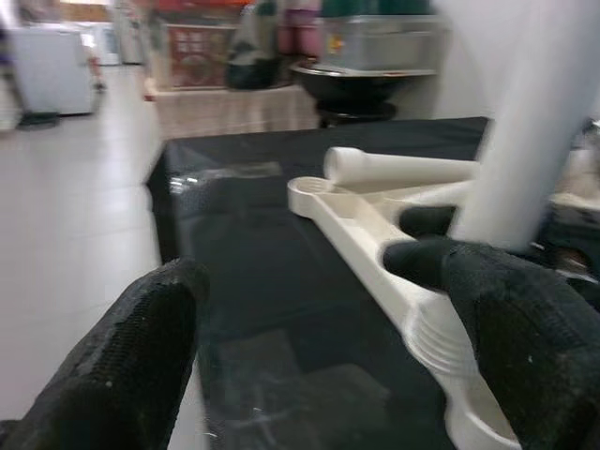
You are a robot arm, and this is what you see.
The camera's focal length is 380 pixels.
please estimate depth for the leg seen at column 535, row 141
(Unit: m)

Approx. 0.16 meters.

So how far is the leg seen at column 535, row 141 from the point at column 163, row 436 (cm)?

Approx. 17 centimeters.

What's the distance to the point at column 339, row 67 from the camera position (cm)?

Approx. 104 centimeters.

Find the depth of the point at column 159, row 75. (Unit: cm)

Approx. 109 centimeters.

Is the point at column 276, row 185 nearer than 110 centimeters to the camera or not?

Yes.

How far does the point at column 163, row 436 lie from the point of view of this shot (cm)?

Approx. 7 centimeters.

